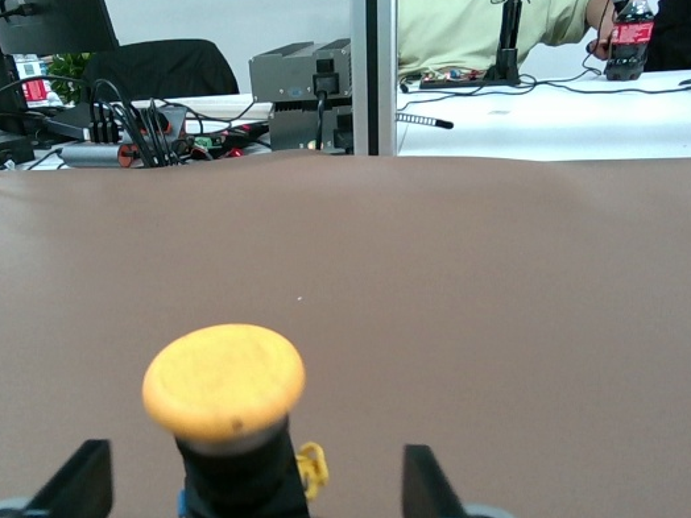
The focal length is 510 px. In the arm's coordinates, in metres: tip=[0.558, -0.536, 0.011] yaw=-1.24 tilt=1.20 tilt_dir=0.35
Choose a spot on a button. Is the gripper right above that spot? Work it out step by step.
Button: pixel (224, 380)
Where the gripper would land: (263, 510)
Gap right in the picture: about 0.000 m
Gap up in the picture: about -0.028 m (measured in the arm's xy plane; from this camera angle, the point appears above the landing spot)
Picture right, in the arm's axes = (cos(yaw), sin(yaw)) = (cos(-1.24), sin(-1.24)) = (0.325, -0.946)
Picture up, in the arm's axes = (-sin(yaw), cos(yaw)) = (0.946, 0.325)
Move = gap right * picture right + gap up * picture up = 0.000 * (0.325, -0.946) + (-0.028) * (0.946, 0.325) = (-0.026, -0.009) m
New position = tip + move = (0.558, -0.536) + (-0.026, -0.009) = (0.532, -0.545) m
Length of the move = sqrt((-0.026)^2 + (-0.009)^2) = 0.028 m
Lined up (within 0.02 m)? 0.028 >= 0.02, so no
